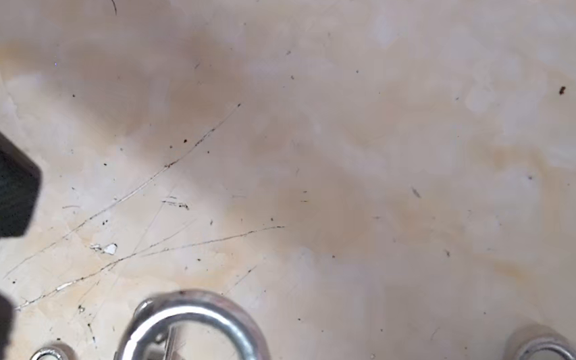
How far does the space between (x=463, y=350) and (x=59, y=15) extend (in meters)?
0.302

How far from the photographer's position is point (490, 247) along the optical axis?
0.263 m

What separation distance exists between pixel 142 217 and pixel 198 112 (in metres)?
0.068

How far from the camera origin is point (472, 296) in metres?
0.252

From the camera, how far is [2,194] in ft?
0.260

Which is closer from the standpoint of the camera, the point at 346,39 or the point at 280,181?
the point at 280,181

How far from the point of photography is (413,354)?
0.238m

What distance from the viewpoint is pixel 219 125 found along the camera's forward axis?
0.899 feet

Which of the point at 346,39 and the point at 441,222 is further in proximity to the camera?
the point at 346,39

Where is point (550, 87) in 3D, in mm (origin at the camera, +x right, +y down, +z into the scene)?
(136, -43, 299)

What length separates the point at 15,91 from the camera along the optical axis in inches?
10.63

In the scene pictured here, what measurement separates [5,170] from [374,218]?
0.209m

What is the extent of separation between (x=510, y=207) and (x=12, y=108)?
29.0cm

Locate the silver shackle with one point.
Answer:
(192,348)

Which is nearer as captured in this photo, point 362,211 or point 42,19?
point 362,211

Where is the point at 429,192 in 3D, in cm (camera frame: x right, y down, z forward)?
(7.1, 0.9, 27.0)

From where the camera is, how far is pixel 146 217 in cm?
24.9

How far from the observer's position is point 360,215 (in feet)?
0.860
